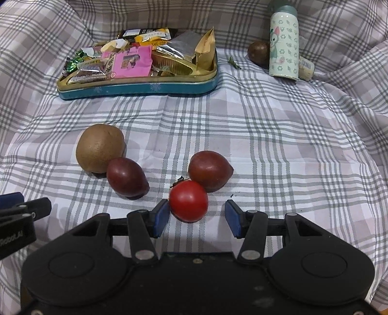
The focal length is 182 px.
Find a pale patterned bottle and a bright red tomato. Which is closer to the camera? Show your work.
Pale patterned bottle: at (283, 46), depth: about 27.6 cm
Bright red tomato: at (188, 203), depth: about 14.7 cm
Depths: 14.7 < 27.6
Answer: bright red tomato
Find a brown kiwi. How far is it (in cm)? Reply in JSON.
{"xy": [100, 151], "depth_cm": 15.9}
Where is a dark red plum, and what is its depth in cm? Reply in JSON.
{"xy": [127, 176], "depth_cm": 15.2}
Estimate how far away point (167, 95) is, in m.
0.260
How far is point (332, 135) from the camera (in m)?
0.244
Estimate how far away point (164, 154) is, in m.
0.201
